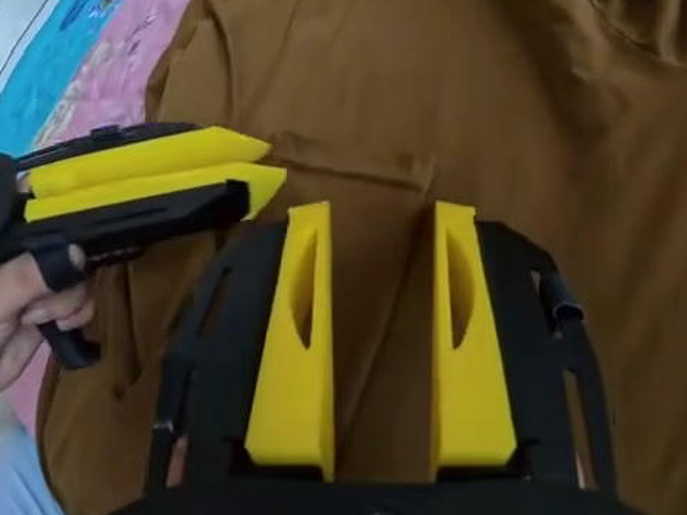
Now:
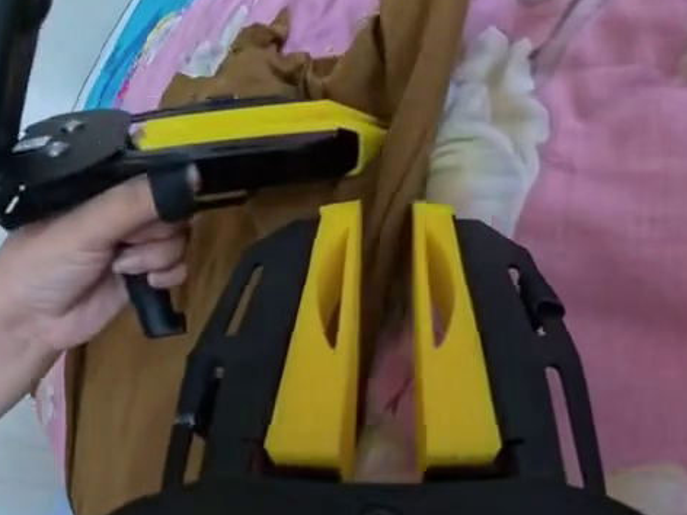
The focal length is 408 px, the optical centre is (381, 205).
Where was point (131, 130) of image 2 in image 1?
moved
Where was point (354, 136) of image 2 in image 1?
moved
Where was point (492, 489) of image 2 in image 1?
on the gripper
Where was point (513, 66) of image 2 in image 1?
out of view
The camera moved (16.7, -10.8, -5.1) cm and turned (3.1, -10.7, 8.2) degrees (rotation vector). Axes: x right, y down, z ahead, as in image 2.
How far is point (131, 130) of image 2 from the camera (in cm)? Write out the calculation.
Match in image 1: it moved, so can't triangulate
Depth ≈ 14.7 cm
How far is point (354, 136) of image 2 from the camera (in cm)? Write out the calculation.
Match in image 1: it moved, so can't triangulate
Depth ≈ 16.5 cm
